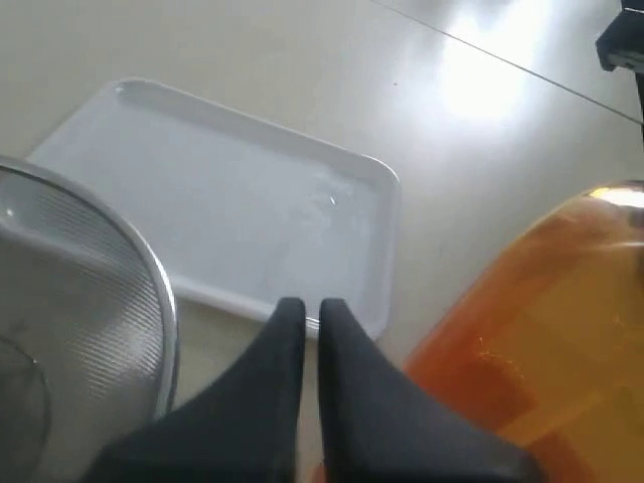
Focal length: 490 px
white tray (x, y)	x=202, y=201
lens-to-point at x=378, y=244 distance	37.0 centimeters
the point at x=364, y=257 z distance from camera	35.7 centimeters
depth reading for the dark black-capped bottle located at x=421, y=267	not in the image
